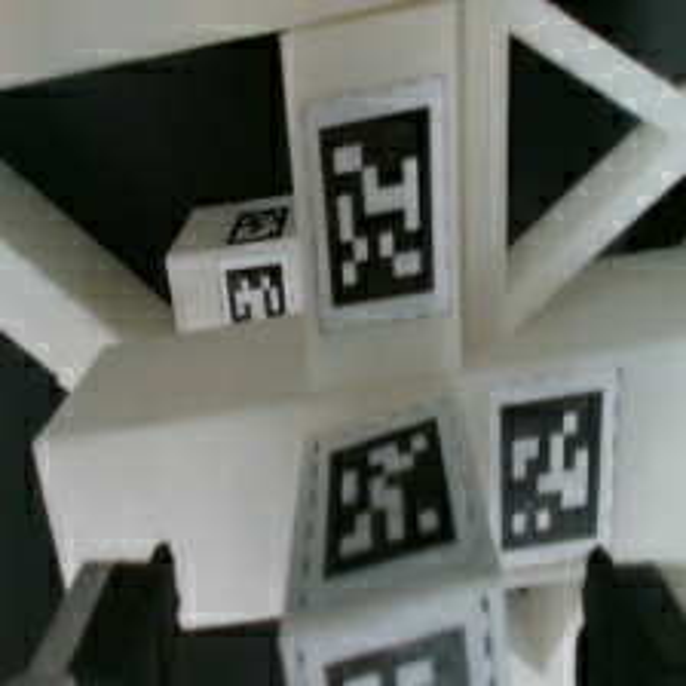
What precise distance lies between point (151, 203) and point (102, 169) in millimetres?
18

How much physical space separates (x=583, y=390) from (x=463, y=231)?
0.092 feet

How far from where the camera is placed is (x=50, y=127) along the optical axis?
178 millimetres

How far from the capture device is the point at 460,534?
6.7 centimetres

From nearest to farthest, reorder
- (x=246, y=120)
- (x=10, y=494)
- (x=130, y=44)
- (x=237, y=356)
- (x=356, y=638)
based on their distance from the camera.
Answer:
(x=356, y=638) < (x=130, y=44) < (x=237, y=356) < (x=246, y=120) < (x=10, y=494)

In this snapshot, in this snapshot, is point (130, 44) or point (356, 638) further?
point (130, 44)

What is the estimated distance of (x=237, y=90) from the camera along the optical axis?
176mm

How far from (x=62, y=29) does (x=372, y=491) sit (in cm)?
6.9

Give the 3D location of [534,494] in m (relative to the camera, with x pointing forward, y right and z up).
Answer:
(0.097, 0.037, -0.018)

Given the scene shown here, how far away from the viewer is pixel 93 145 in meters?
0.18

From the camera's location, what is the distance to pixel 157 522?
103 millimetres

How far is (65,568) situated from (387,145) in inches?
3.39

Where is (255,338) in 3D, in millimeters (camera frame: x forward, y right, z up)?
(112, -21, 0)

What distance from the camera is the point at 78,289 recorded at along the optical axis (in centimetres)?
16.6

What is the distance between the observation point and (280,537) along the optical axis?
0.10m

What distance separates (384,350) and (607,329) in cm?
4.3

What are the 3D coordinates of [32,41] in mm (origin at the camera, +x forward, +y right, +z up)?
(84, -55, 29)

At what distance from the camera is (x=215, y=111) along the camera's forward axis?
178mm

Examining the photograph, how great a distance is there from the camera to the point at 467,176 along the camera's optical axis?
0.09 m

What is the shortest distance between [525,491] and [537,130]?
107 millimetres

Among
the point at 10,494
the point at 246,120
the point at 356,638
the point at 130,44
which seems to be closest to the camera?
the point at 356,638

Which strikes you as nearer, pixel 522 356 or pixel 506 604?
pixel 522 356

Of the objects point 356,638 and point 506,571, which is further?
point 506,571
